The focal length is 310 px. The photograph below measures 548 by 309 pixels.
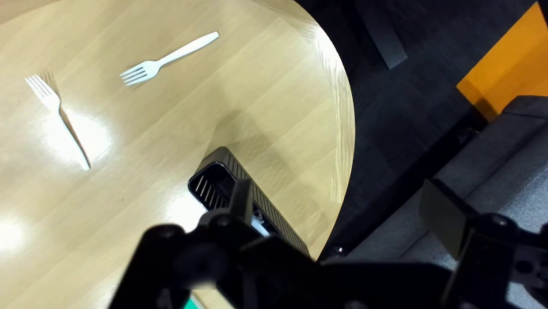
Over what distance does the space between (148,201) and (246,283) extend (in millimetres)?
502

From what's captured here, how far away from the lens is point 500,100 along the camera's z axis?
114.3 centimetres

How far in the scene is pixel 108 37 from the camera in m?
0.474

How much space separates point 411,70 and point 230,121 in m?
0.827

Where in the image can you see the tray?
(267, 210)

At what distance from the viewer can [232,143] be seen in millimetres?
535

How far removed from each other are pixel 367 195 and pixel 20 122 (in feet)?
3.463

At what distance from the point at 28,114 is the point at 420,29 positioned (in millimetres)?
1105

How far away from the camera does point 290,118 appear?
532 millimetres

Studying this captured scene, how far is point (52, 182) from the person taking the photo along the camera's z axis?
0.526 m

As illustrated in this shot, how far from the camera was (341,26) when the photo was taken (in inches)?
41.17

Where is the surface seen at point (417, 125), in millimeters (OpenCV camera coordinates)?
(513, -110, 1149)

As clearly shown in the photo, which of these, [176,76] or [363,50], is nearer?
[176,76]

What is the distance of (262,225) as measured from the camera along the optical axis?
0.424 m

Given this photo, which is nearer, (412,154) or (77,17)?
(77,17)

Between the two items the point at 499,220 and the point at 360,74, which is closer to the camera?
the point at 499,220

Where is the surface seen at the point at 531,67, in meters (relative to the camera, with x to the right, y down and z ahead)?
(0.910, -0.315, 1.124)

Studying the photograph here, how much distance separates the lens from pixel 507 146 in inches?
36.97
